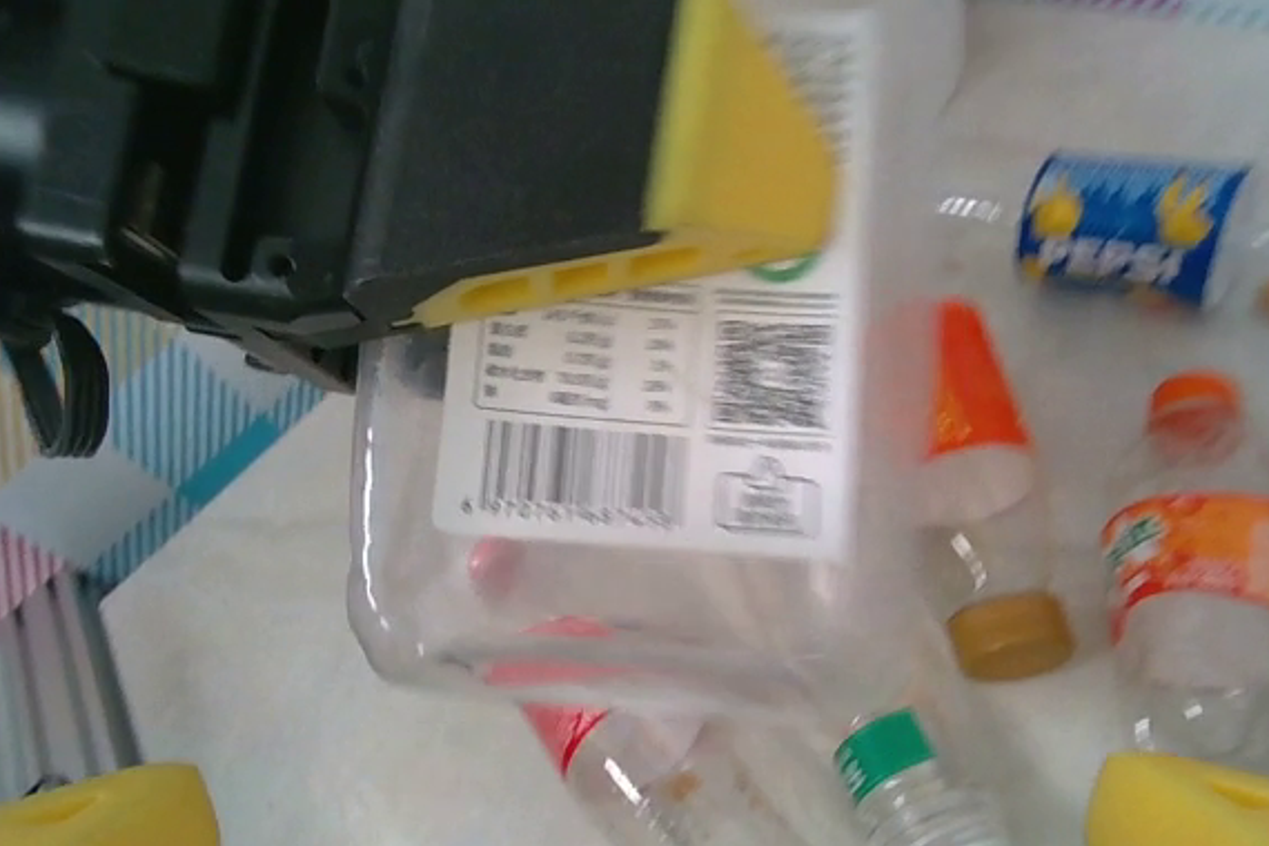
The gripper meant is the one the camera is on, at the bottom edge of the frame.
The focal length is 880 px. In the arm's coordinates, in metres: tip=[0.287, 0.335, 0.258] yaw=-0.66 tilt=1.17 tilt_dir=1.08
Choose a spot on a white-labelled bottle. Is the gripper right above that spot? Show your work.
White-labelled bottle: at (1230, 671)
Spot straight below the gripper: below the image
Offset right in the image ≈ 0.106 m
Offset up in the image ≈ 0.082 m
Image right, in the arm's axes = (cos(yaw), sin(yaw)) = (cos(-0.66), sin(-0.66)) = (0.790, -0.613)
Image up, in the arm's axes = (-sin(yaw), cos(yaw)) = (0.613, 0.790)
Move = offset right × image right + offset up × image up = 0.106 × (0.790, -0.613) + 0.082 × (0.613, 0.790) = (0.134, 0.000) m
Target = tip + move = (0.287, 0.335) + (0.134, 0.000) = (0.421, 0.335) m
Length of the move = √(0.134² + 0.000²) = 0.134 m
Lined up (within 0.02 m)? 0.134 ≥ 0.02, so no
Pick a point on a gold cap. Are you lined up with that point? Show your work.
Gold cap: at (1011, 637)
Spot straight below the gripper: below the image
Offset right in the image ≈ 0.052 m
Offset up in the image ≈ 0.110 m
Image right, in the arm's axes = (cos(yaw), sin(yaw)) = (cos(-0.66), sin(-0.66)) = (0.790, -0.613)
Image up, in the arm's axes = (-sin(yaw), cos(yaw)) = (0.613, 0.790)
Move = offset right × image right + offset up × image up = 0.052 × (0.790, -0.613) + 0.110 × (0.613, 0.790) = (0.109, 0.055) m
Target = tip + move = (0.287, 0.335) + (0.109, 0.055) = (0.396, 0.390) m
Length of the move = √(0.109² + 0.055²) = 0.122 m
Lined up (within 0.02 m)? 0.122 ≥ 0.02, so no
